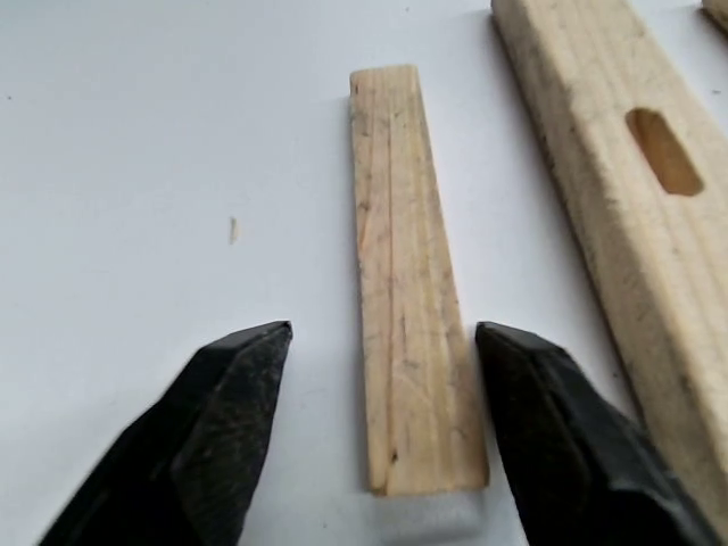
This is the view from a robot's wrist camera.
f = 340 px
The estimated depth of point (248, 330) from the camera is 3 inches.
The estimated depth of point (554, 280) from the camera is 4 inches.
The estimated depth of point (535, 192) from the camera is 5 inches.
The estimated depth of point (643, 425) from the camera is 3 inches.
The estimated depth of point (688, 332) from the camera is 3 inches.
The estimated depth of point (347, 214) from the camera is 5 inches.
